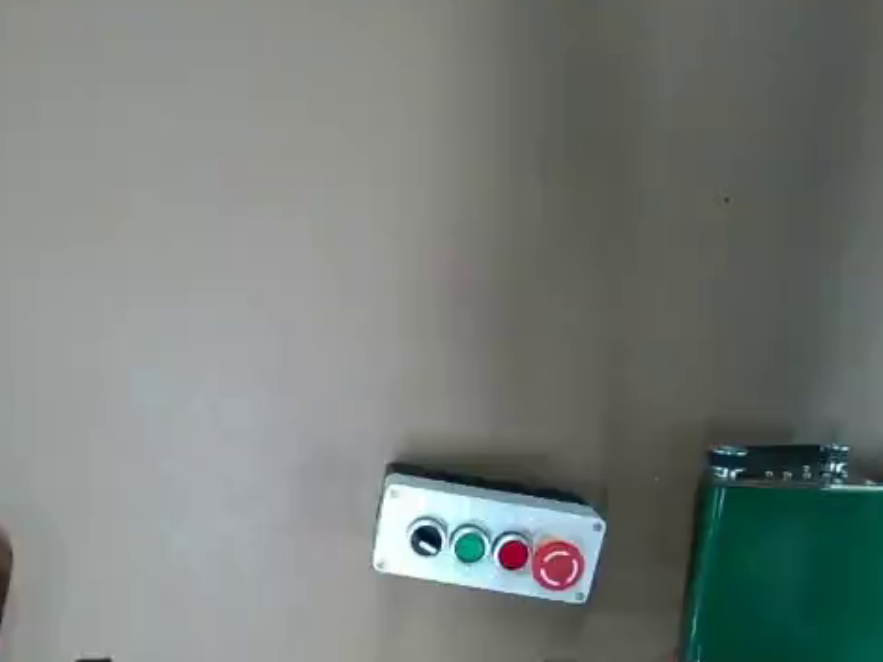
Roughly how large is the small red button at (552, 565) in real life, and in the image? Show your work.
Real size ~ 3.8 cm
Endpoints: (534, 565), (584, 565)
Size in pixels = 584 - 534 = 50 px
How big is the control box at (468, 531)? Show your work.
Real size ~ 17.1 cm
Endpoints: (379, 516), (599, 553)
Size in pixels = sqrt((599 - 379)**2 + (553 - 516)**2) = 223 px
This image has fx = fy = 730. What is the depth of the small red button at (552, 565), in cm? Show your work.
Depth = focal length * real size / size in pixels = 730 * 3.8 / 50 = 55.5 cm
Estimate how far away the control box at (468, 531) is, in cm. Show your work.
Depth = focal length * real size / size in pixels = 730 * 17.1 / 223 = 56.0 cm
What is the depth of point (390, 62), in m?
0.54
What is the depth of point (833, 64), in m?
0.54
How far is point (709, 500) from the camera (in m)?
0.56
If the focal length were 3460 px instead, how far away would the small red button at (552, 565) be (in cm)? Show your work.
Depth = focal length * real size / size in pixels = 3460 * 3.8 / 50 = 263.0 cm
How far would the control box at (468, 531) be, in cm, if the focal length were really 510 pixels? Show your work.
Depth = focal length * real size / size in pixels = 510 * 17.1 / 223 = 39.1 cm
